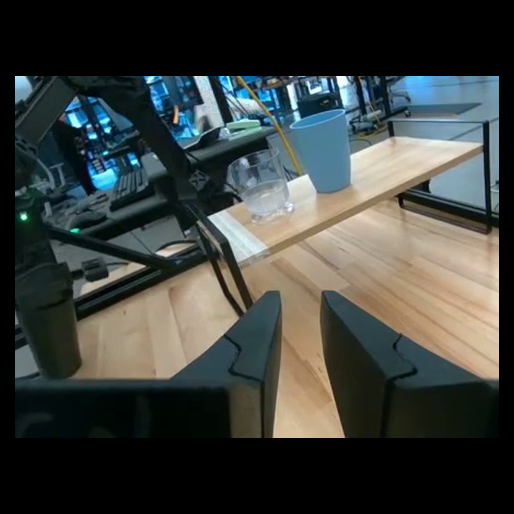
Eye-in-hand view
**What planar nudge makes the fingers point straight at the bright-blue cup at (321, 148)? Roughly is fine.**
right: 0.06 m / up: 0.01 m

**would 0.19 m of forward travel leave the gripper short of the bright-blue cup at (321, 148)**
yes

